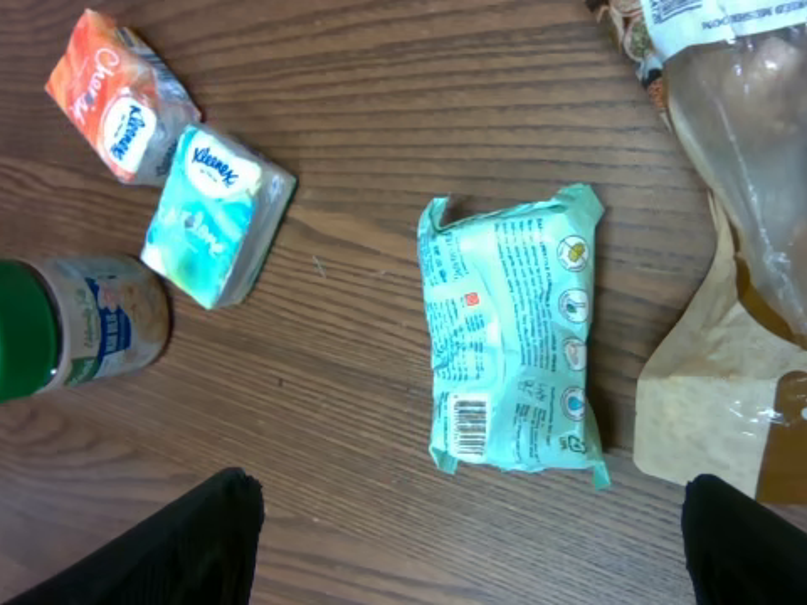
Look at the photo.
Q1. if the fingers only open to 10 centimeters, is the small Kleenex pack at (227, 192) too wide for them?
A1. No

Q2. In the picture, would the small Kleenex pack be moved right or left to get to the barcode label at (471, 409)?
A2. Right

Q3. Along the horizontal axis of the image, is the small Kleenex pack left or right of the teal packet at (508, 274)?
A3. Left

